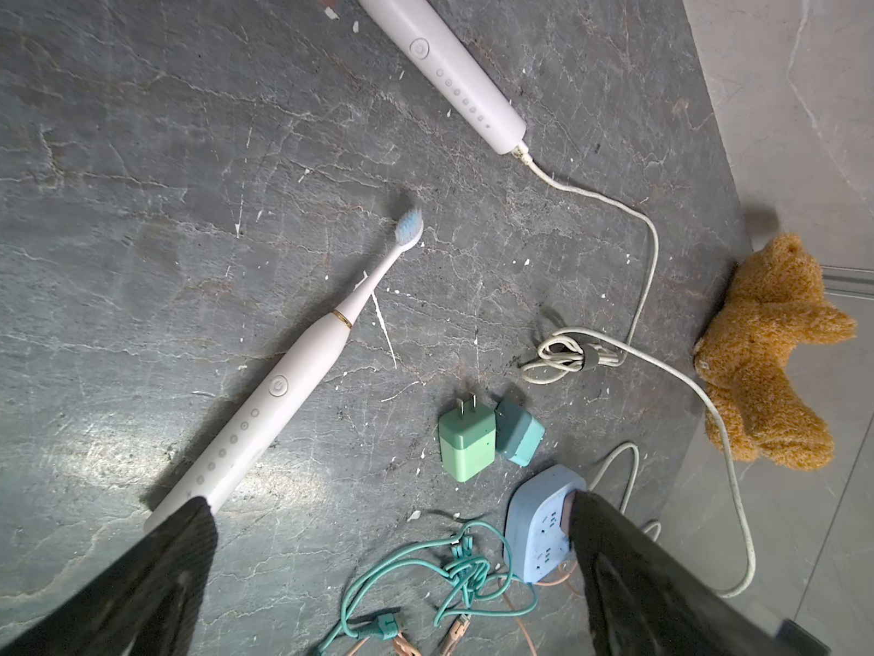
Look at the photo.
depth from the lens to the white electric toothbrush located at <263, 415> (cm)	19
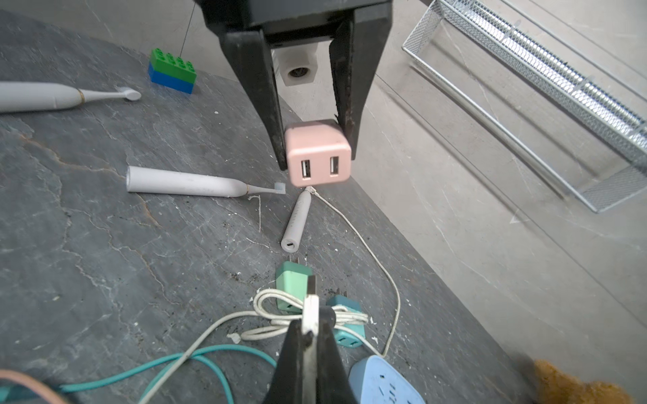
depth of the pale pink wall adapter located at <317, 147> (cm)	14
